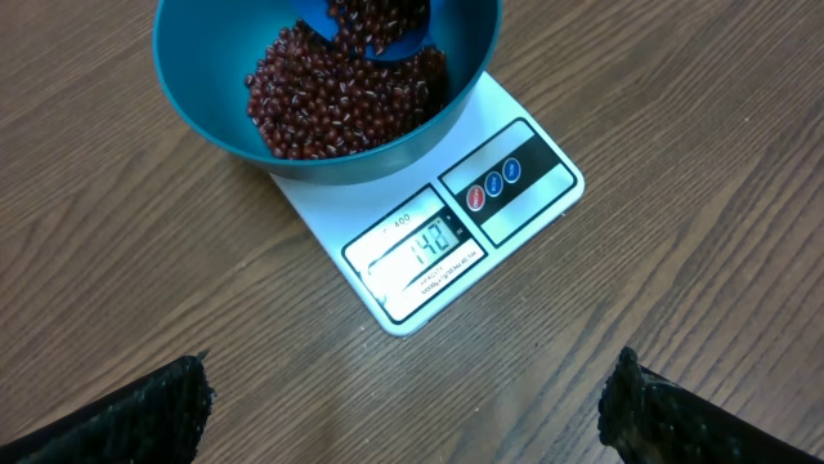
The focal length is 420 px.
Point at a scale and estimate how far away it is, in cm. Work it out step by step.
Position in the image: (419, 230)
Edges: (334, 260), (530, 116)
Apparent size = √((530 - 334)² + (260 - 116)²) = 243 px
Physical size ≈ 15.1 cm
Distance from the camera = focal length × physical size / apparent size = 420 × 15.1 / 243 = 26.1 cm
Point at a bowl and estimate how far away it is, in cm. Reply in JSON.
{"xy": [213, 36], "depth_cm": 23.2}
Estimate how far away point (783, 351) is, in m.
0.233
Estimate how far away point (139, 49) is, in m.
0.326
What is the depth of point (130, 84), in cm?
31.6
